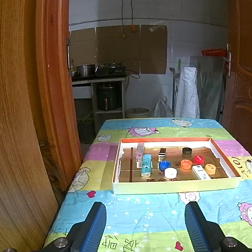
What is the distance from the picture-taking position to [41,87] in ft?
1.196

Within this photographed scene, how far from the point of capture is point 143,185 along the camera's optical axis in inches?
15.02

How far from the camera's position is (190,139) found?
1.906ft

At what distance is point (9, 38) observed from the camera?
0.222m

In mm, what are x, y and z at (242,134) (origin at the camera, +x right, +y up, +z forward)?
(733, -31, 1024)

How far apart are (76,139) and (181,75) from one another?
4.836 feet

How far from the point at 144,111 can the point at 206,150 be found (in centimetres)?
179.1

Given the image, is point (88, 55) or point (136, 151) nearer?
point (136, 151)

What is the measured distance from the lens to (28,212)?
26.0cm

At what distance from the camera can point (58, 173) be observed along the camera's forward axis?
399 millimetres

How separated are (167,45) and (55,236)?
241.7 cm

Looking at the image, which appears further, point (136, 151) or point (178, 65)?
point (178, 65)

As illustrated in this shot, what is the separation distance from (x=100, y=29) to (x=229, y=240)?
100.64 inches

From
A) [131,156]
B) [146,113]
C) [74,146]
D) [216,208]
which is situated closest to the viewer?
[216,208]

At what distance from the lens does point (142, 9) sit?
2.107m

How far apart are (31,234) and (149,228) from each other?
213 millimetres

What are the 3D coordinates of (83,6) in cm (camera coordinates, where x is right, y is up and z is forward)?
(-60.3, 162.2, 211.7)

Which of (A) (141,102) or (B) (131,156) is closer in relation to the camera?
(B) (131,156)

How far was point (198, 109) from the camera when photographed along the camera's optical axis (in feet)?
5.720

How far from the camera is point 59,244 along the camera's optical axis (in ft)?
0.233

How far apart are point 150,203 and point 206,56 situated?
187.9 centimetres

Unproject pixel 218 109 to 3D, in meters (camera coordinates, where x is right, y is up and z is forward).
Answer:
(0.782, 0.167, 1.480)

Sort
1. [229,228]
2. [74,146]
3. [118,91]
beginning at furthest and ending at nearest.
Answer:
[118,91] → [74,146] → [229,228]
